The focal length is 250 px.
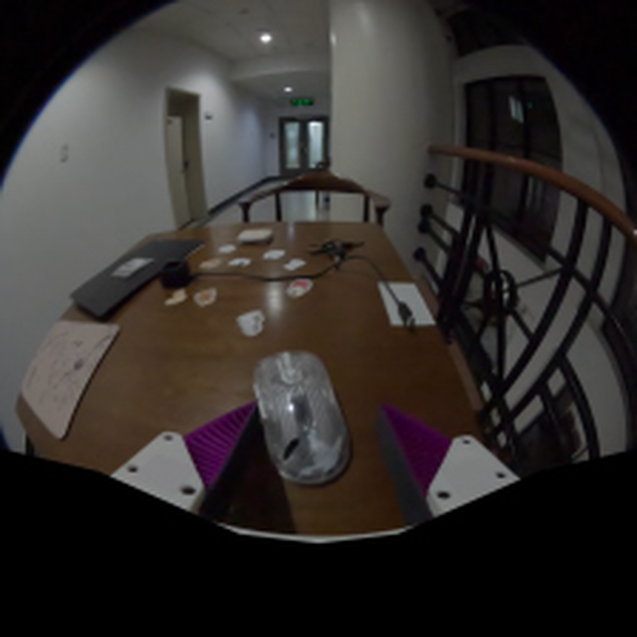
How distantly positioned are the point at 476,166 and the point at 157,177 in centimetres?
292.2

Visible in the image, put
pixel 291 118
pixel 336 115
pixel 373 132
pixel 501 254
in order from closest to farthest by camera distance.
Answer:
1. pixel 373 132
2. pixel 336 115
3. pixel 501 254
4. pixel 291 118

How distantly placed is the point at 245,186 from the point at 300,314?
18.505 ft

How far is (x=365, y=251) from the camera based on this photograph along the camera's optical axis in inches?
18.66

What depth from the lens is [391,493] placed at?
5.68 inches

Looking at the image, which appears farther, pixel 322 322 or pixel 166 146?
pixel 166 146

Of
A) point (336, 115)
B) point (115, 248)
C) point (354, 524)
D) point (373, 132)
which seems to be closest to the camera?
point (354, 524)

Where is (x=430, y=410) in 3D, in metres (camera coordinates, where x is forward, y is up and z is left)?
(0.201, -0.086, -0.103)

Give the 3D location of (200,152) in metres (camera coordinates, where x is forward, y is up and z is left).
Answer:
(2.680, 2.392, 1.712)

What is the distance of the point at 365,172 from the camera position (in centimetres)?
129.1

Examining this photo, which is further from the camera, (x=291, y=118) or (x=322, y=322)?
(x=291, y=118)

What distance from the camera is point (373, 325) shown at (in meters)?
0.30

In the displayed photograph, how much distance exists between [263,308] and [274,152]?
713.5 cm

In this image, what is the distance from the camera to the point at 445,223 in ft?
3.59

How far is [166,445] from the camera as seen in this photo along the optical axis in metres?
0.09

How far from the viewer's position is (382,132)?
1074 millimetres

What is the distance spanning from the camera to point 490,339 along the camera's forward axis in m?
1.88

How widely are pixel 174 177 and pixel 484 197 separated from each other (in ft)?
11.63

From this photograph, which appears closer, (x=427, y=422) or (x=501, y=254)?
(x=427, y=422)

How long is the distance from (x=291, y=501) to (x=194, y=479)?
10.5cm

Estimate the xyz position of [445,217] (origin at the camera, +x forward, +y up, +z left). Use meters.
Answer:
(1.462, 0.692, -0.871)

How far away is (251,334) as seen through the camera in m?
0.28

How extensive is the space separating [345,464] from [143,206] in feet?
9.33
